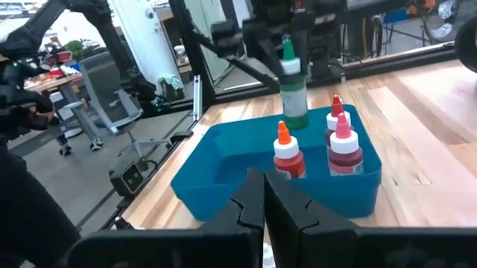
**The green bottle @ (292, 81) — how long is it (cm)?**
11.9

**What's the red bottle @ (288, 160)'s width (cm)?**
2.6

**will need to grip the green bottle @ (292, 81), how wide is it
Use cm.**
3.2

